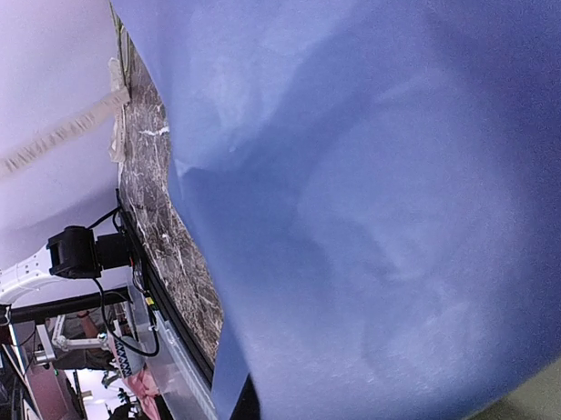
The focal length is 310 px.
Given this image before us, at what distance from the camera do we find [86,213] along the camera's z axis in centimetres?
64.0

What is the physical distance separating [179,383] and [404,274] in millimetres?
470

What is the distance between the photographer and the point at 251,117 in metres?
0.120

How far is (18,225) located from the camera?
0.539m

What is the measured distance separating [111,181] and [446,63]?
0.734 m

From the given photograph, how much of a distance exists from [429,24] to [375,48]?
0.018 metres

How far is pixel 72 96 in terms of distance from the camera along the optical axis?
0.531 m

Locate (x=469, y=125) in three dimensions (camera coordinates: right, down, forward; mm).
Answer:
(44, -19, 62)

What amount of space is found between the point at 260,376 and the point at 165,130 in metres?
0.255

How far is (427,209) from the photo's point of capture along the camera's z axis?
2.88 inches

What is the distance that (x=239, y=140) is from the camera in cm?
12.6

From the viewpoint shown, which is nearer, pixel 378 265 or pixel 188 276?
pixel 378 265

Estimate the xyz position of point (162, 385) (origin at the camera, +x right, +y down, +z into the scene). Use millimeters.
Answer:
(-270, 405, 607)

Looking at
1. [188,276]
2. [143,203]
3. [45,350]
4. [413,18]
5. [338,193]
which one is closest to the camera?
[413,18]

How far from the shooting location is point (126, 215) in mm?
567

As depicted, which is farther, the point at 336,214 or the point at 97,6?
the point at 97,6

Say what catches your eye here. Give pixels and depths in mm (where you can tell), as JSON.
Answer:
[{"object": "paper", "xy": [373, 218], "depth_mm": 86}, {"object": "ribbon", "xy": [55, 142]}]

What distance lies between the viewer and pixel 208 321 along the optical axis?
25.3cm
